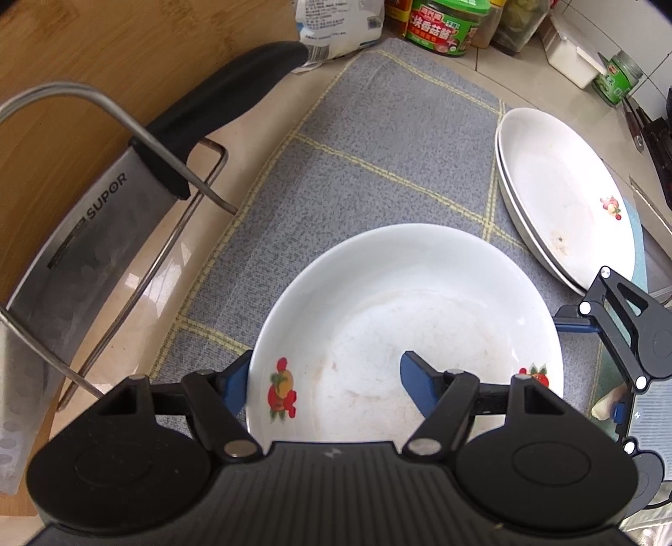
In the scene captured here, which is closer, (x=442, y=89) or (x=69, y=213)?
(x=69, y=213)

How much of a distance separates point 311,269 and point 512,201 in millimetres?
150

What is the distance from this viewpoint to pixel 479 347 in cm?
16.4

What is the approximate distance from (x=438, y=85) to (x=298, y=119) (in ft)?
0.508

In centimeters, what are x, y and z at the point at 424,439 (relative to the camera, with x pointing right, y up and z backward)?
(2.1, -3.6, -6.3)

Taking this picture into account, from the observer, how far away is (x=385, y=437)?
150 millimetres

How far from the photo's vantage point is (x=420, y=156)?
0.224 m

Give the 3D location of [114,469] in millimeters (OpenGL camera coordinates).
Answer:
(-45, -39, -44)

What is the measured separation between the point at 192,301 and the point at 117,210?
77mm

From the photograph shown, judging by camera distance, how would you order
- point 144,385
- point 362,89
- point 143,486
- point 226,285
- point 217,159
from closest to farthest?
point 143,486 → point 144,385 → point 226,285 → point 217,159 → point 362,89

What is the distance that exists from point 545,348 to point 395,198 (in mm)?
138

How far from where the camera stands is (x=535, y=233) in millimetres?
177

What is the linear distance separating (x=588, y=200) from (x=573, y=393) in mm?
195

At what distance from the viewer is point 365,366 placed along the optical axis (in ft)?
0.519

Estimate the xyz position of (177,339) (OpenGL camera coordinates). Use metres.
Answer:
(-0.089, -0.032, -0.162)

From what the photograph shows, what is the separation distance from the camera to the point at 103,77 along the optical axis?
0.254 feet

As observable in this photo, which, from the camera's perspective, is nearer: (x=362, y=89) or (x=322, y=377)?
(x=322, y=377)

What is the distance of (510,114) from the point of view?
0.207 m

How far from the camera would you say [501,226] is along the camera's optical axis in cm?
21.6

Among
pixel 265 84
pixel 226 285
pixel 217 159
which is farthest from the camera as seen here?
pixel 217 159

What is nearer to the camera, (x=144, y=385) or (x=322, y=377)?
(x=144, y=385)

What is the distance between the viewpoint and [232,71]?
0.406ft

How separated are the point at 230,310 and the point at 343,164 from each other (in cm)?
12.5
